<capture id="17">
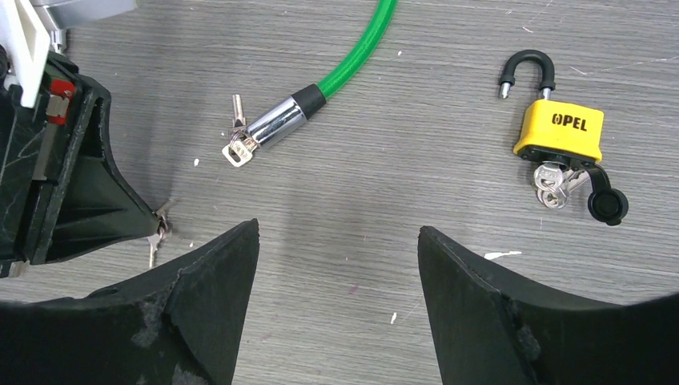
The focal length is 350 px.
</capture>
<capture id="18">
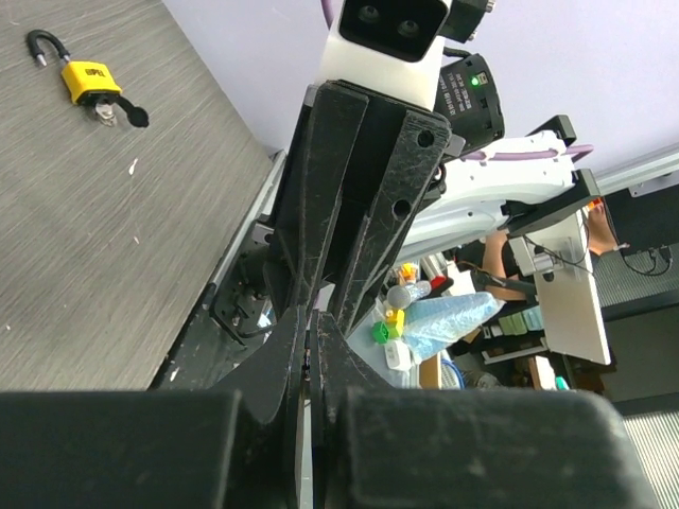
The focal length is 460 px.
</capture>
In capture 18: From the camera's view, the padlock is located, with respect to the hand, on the left.
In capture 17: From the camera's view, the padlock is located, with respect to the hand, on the right.
